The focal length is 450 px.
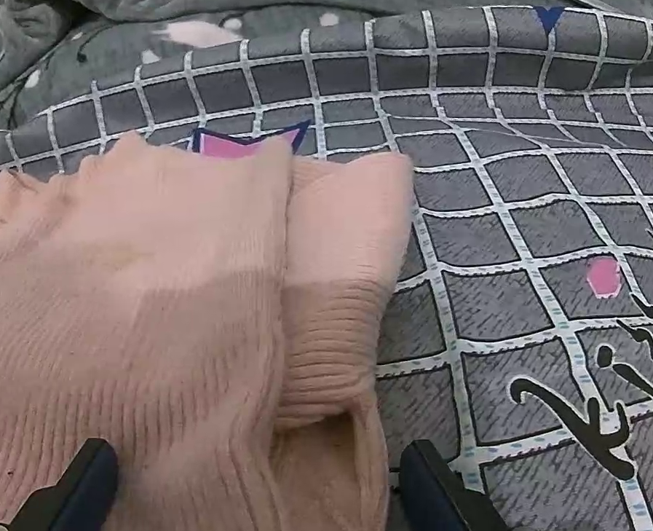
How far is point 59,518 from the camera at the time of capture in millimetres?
65

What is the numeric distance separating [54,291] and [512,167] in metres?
0.225

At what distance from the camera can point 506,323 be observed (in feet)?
0.463

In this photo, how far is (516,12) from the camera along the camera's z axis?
25.3 centimetres

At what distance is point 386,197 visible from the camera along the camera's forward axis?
0.174 meters

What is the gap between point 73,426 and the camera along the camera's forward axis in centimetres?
10.5

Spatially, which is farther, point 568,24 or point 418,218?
point 568,24

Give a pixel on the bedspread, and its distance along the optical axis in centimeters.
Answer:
(612, 240), 16.9 centimeters

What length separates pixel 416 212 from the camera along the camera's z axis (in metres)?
0.200

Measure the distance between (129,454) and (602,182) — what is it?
239 millimetres

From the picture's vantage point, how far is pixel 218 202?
7.81 inches

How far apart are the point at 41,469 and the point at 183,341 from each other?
56 mm

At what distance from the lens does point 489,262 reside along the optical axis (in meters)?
0.169

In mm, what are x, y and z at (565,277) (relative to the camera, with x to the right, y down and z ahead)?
(92, 1, 155)

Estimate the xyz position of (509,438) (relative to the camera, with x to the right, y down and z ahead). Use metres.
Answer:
(0.050, 0.043, 0.106)

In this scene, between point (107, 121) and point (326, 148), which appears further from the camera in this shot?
point (107, 121)

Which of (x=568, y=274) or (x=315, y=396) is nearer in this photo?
(x=315, y=396)

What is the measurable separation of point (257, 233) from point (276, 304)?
0.042 meters
